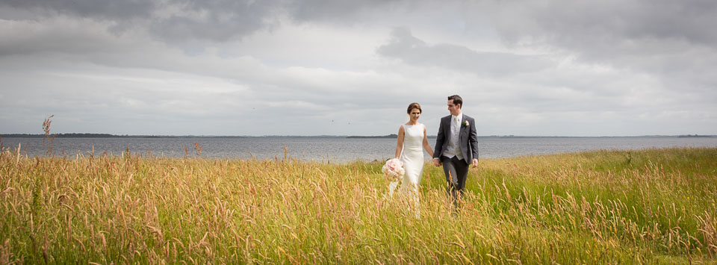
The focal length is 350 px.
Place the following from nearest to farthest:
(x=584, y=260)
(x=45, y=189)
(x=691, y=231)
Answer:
(x=584, y=260), (x=45, y=189), (x=691, y=231)

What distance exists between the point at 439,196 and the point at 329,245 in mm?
2606

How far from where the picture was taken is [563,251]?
3107 mm

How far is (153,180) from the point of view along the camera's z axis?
5902 millimetres

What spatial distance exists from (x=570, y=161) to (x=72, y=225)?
20476mm

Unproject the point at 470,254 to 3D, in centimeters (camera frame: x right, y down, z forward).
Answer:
(100, 109, 314)

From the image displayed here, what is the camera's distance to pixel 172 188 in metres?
5.29

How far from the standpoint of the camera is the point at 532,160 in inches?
899

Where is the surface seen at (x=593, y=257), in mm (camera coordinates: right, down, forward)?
(2046, 1086, 3066)

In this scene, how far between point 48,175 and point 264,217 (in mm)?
4178

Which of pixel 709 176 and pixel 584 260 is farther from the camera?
pixel 709 176

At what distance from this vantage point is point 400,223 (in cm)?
370

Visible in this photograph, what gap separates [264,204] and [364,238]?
1713 mm

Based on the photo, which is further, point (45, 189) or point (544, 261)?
point (45, 189)

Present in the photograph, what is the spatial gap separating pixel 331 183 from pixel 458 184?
8.80 feet

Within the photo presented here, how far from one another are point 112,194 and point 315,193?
128 inches

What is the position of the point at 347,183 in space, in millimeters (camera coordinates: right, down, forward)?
(-185, 866, 6000)

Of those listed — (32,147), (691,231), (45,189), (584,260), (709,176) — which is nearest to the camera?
(584,260)

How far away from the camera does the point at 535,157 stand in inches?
988

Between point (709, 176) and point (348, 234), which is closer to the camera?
point (348, 234)

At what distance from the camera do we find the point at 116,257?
117 inches

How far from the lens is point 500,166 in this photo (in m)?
16.9

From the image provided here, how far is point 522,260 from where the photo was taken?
3.10m
